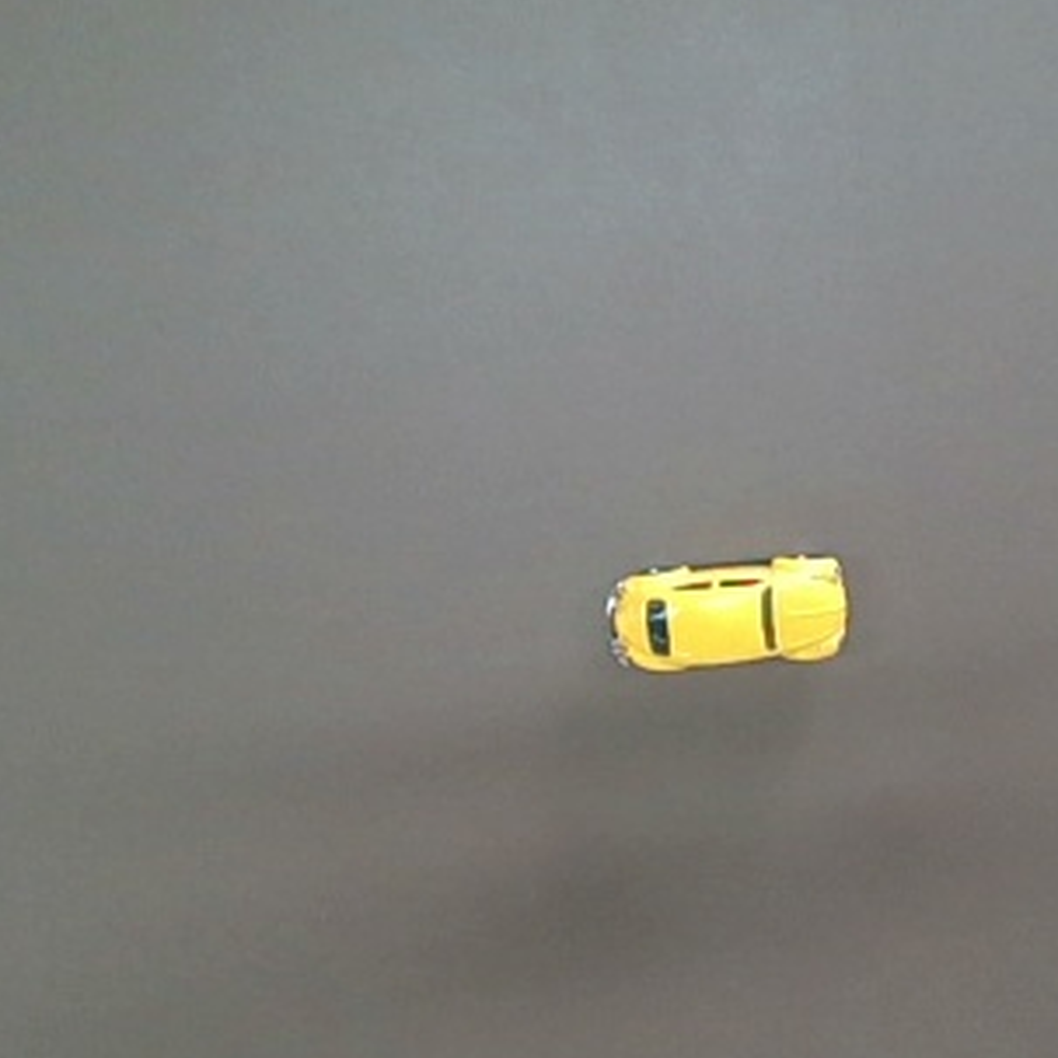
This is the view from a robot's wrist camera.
Operator: Can the hand, opened 0.7 in, get around the yellow beetle car?
Robot: no
Operator: From end to end, how long is the yellow beetle car (inches)? Number only.
Robot: 4.2
Operator: Let me know the depth of the yellow beetle car. Use inches. Number only.
Robot: 23.8
